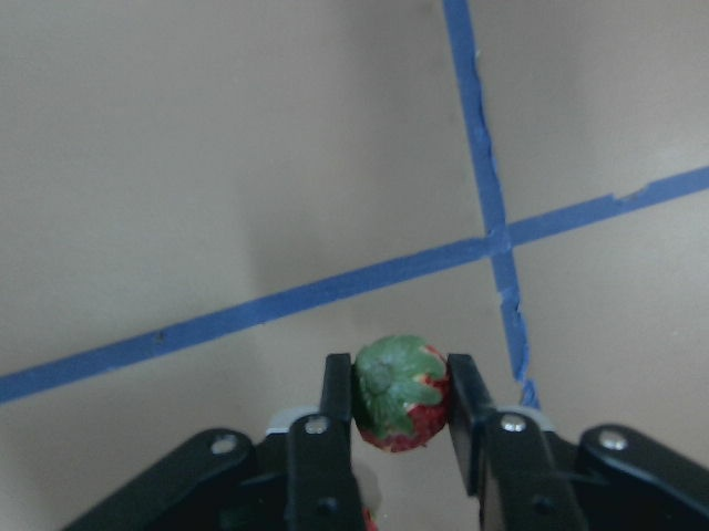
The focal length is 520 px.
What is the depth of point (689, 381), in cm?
25.5
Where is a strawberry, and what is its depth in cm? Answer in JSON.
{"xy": [402, 381], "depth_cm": 14.5}
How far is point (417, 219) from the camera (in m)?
0.22
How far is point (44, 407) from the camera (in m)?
0.22
